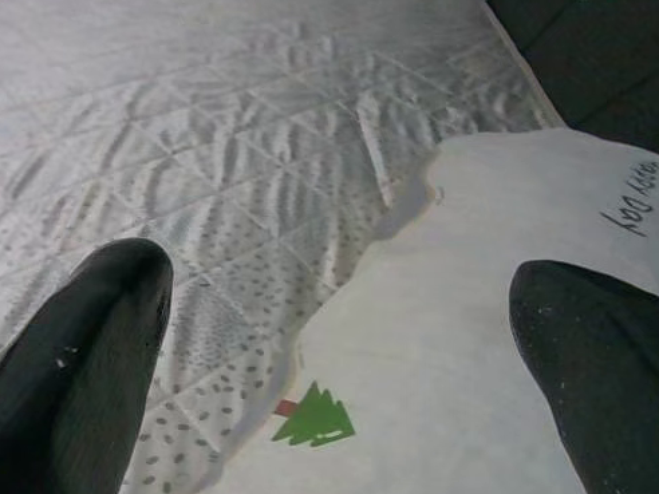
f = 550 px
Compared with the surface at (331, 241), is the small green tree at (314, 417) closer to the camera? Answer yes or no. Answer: yes
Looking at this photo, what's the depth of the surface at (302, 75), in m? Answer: around 0.837m
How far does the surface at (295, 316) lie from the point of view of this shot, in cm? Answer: around 50.1cm
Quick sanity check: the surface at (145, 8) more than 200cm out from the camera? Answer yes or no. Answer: no
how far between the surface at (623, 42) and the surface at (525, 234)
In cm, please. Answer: around 47.8cm
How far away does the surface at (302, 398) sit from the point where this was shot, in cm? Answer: around 31.6cm
